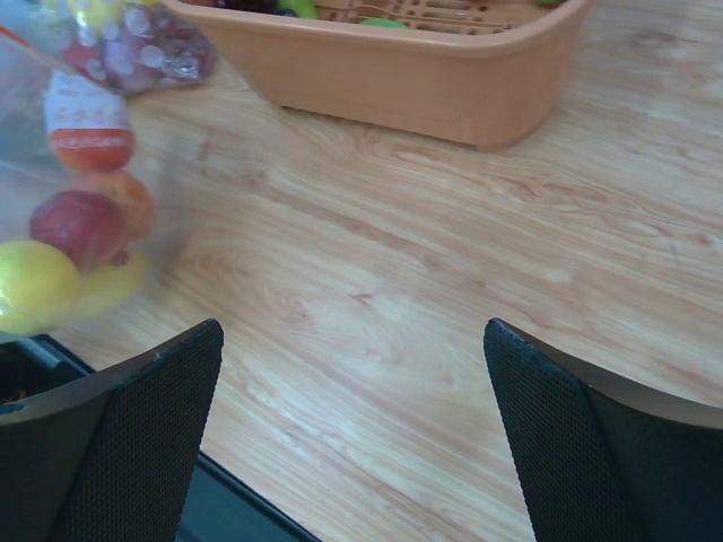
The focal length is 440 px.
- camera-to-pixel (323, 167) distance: 47.8 cm
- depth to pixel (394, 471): 36.8 cm
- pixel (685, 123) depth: 38.6 cm
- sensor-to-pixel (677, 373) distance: 33.3 cm
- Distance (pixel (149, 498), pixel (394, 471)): 30.6 cm
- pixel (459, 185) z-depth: 42.8 cm
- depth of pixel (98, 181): 37.5 cm
